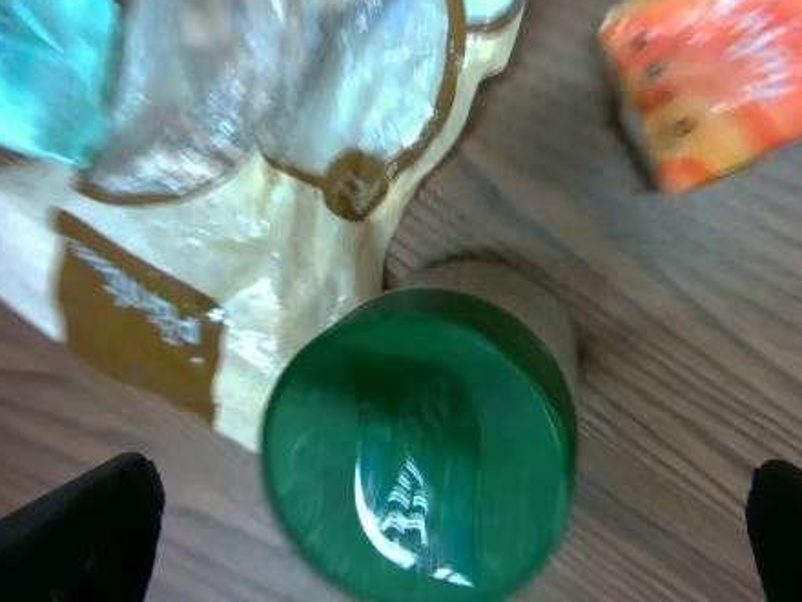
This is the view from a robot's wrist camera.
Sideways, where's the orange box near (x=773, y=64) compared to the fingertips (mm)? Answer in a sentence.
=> To line the gripper up with the orange box near (x=773, y=64), it needs to move 76 mm to the right.
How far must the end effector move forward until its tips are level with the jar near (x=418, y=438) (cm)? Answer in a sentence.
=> Along the tool axis, the jar near (x=418, y=438) sits beyond the tool tip by 1.2 cm.
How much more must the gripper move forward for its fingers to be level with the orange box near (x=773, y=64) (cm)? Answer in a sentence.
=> The along-axis distance from the fingertips to the orange box near (x=773, y=64) works out to 8.3 cm.
